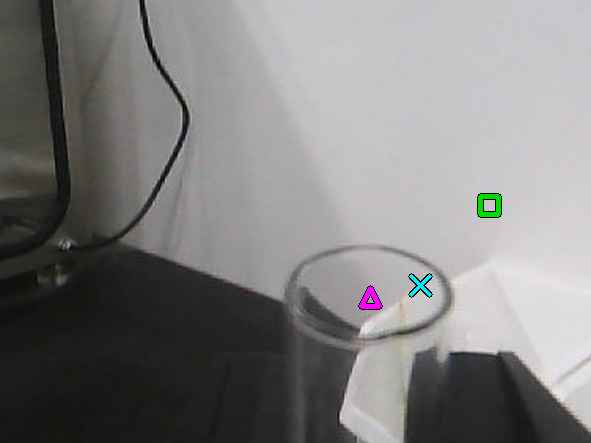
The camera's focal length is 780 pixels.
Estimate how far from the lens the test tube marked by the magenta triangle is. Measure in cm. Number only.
13.2
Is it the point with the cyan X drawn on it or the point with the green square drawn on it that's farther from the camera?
point with the green square drawn on it
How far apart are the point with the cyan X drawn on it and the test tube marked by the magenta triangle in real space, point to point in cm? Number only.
1.8
